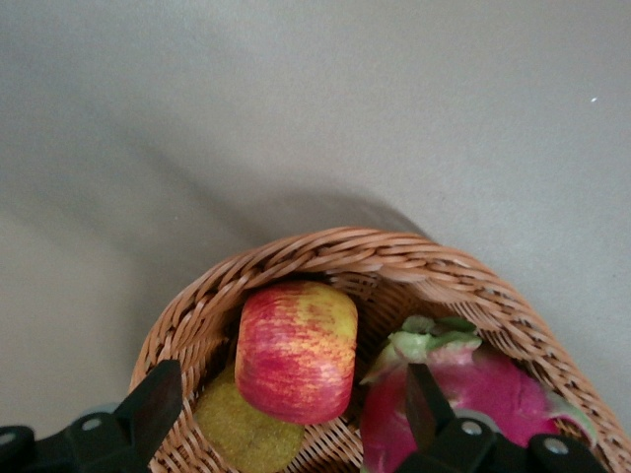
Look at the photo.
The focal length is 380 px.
Measured in the wrist cam image, the apple at pixel x=296, y=349's vertical distance from the end effector's aim line is 12 mm up.
The gripper's remaining advance to be level with the apple at pixel x=296, y=349 is 10 mm.
